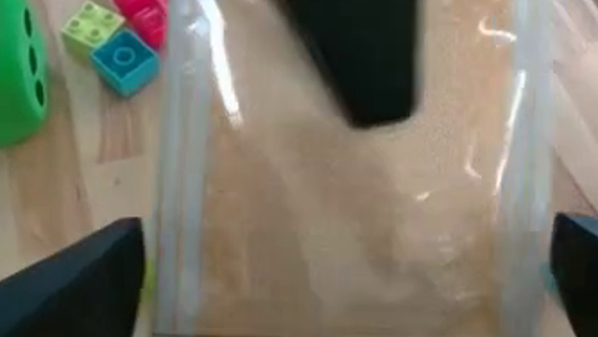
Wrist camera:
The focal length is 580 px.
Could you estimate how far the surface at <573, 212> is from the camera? approximately 39.5 centimeters
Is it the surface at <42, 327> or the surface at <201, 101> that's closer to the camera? the surface at <42, 327>
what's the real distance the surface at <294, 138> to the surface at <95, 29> approximately 34.1 centimeters
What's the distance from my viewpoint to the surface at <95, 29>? approximately 39.3 centimeters
